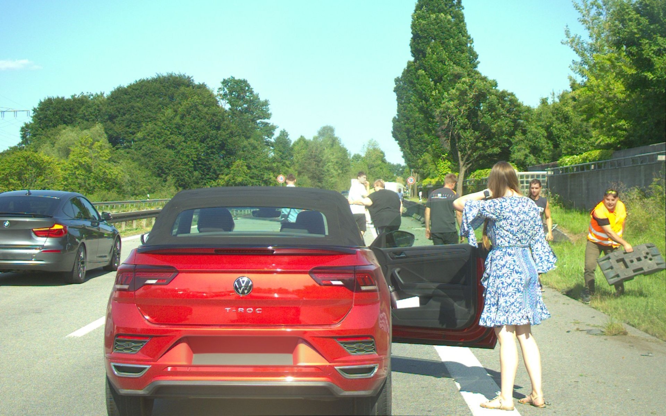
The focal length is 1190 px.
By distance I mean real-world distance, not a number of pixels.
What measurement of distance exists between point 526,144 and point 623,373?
4315 centimetres

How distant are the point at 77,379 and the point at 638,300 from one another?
8298 mm

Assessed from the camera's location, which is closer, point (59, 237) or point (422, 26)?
point (59, 237)

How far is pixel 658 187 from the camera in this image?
31812 mm

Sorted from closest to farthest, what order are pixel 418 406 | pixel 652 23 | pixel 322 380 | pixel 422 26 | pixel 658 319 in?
pixel 322 380, pixel 418 406, pixel 658 319, pixel 652 23, pixel 422 26

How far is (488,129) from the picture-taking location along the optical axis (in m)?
53.4

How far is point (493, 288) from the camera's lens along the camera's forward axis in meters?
8.25

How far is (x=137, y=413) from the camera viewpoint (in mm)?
7301

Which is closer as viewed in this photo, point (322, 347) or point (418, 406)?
point (322, 347)

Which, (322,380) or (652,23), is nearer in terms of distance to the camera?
(322,380)

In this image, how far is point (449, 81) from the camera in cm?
6355

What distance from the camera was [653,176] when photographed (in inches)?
1265

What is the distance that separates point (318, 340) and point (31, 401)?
272 cm

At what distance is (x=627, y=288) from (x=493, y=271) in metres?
8.62

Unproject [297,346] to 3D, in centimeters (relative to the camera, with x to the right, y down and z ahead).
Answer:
(-19, 81, 681)

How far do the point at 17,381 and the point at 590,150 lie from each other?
37250 millimetres

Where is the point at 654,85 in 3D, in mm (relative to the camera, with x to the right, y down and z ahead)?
(8556, -3099, 31443)

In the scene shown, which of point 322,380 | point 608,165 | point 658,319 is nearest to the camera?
point 322,380

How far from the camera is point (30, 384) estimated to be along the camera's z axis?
9.10 m

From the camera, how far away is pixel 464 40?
63702mm

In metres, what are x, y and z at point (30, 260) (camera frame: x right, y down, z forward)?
(-4.49, 0.84, 17.77)

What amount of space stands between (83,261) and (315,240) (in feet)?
37.7

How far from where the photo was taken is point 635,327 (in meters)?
13.3
